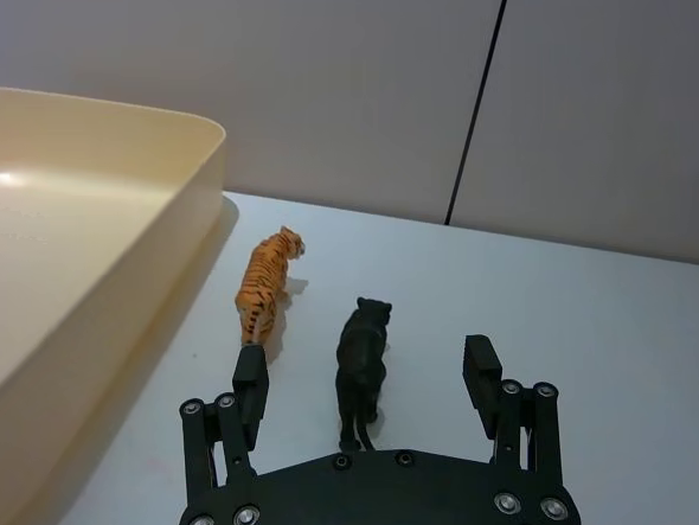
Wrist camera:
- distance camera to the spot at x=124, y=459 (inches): 9.2
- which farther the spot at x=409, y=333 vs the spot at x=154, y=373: spot at x=409, y=333
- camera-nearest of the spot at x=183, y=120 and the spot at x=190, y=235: spot at x=190, y=235
